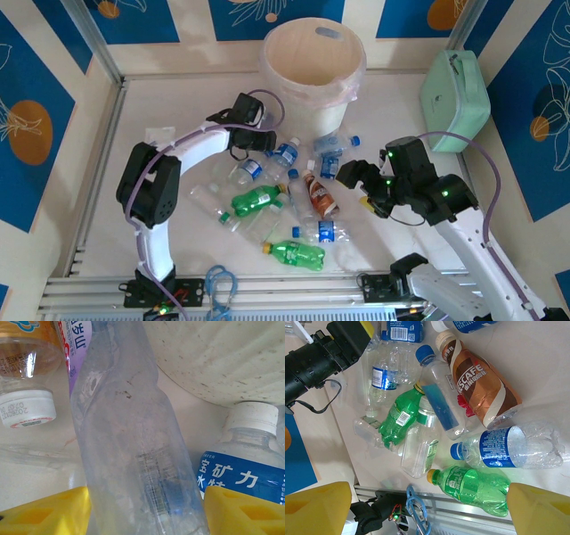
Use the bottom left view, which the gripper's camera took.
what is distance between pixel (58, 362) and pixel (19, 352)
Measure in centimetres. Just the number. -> 2.7
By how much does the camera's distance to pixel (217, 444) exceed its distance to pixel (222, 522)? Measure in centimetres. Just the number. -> 6.3
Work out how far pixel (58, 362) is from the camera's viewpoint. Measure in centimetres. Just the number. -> 12.5
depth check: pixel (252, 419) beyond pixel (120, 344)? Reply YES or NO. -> YES
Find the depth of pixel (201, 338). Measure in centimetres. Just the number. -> 9.5
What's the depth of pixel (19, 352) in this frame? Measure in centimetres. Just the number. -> 10.0
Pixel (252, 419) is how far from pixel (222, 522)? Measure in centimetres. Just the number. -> 8.4
